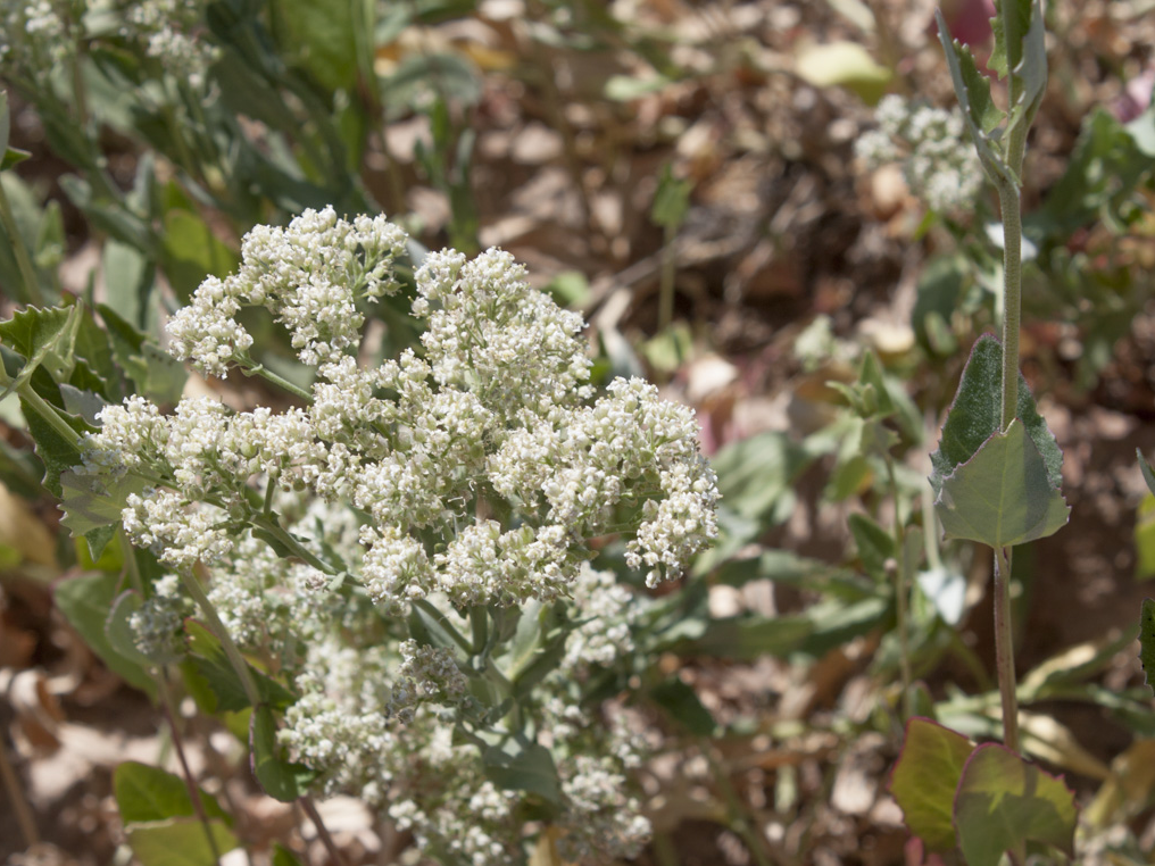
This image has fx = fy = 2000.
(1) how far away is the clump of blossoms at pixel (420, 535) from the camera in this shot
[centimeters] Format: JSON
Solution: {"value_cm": 26.8}
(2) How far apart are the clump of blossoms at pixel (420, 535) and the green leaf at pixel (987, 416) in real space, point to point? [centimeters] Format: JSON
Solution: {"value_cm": 7.6}
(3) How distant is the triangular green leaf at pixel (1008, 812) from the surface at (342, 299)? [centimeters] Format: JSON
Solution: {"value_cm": 12.3}
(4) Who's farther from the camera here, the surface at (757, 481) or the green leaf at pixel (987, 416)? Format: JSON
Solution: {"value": "surface at (757, 481)"}
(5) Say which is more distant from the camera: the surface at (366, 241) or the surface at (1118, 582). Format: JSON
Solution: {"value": "surface at (1118, 582)"}
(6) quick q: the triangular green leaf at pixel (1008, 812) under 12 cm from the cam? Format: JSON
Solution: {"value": false}
